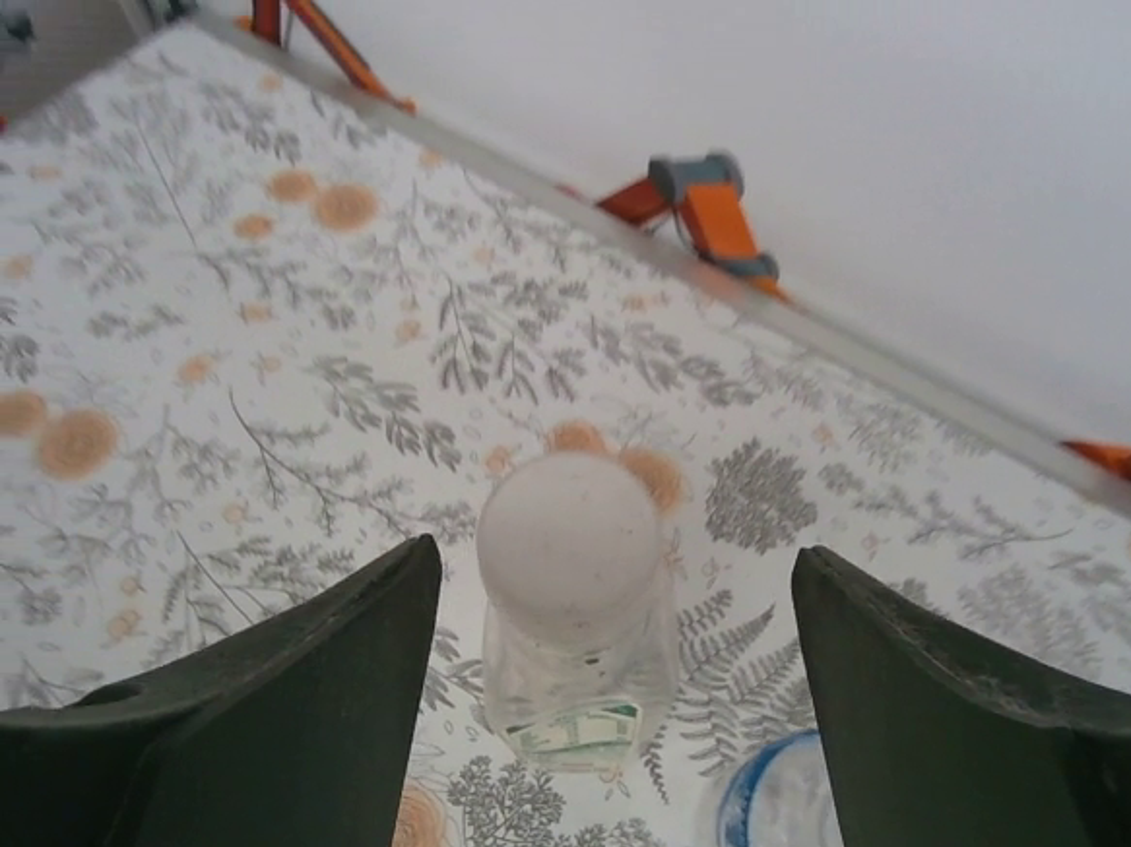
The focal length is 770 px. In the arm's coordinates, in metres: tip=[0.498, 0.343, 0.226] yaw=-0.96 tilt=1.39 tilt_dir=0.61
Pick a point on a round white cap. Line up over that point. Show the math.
Round white cap: at (569, 539)
Where the gripper would land: (614, 577)
Gap right in the image ≈ -0.009 m
Gap up in the image ≈ 0.008 m
Image right, in the arm's axes = (cos(yaw), sin(yaw)) = (cos(-0.96), sin(-0.96)) = (0.574, -0.819)
Image up, in the arm's axes = (-sin(yaw), cos(yaw)) = (0.819, 0.574)
Move = gap right × image right + gap up × image up = -0.009 × (0.574, -0.819) + 0.008 × (0.819, 0.574) = (0.001, 0.012) m
New position = tip + move = (0.498, 0.343) + (0.001, 0.012) = (0.499, 0.355) m
Distance to move = √(0.001² + 0.012²) = 0.012 m
Lined up already (within 0.02 m)? 0.012 < 0.02, so yes
